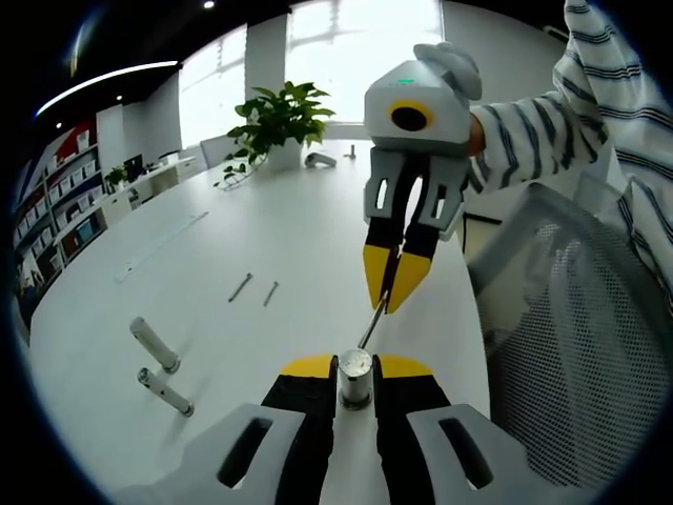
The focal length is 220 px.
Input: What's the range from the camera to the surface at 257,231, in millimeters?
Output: Around 376 millimeters
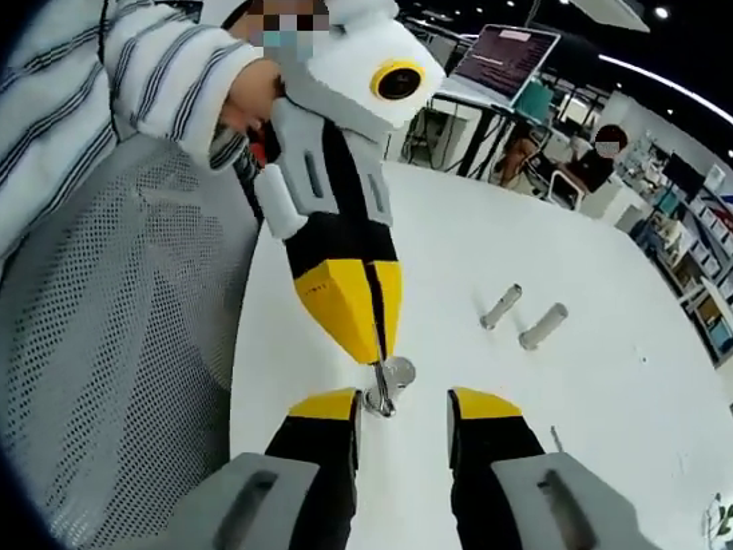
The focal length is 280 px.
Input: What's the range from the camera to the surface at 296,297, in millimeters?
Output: Around 263 millimeters
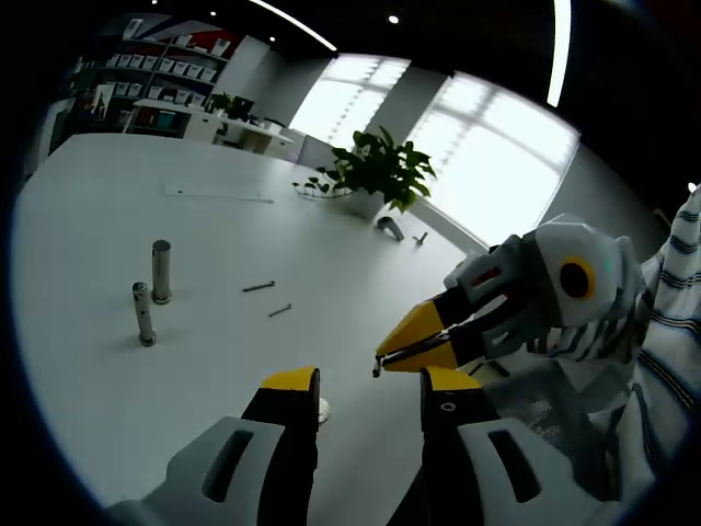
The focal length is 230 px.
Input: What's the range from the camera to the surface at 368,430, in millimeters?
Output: Around 189 millimeters
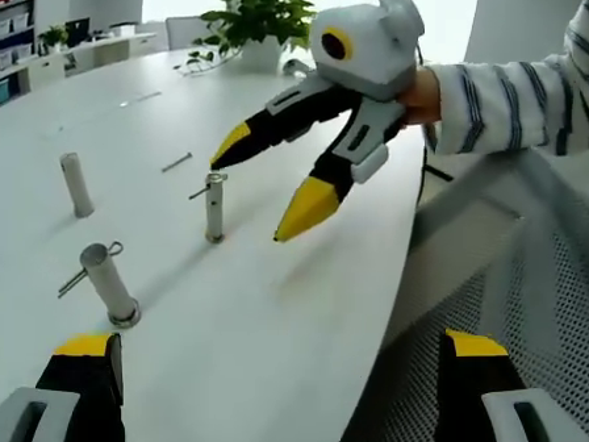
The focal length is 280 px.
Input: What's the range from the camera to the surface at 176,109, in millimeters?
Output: Around 464 millimeters
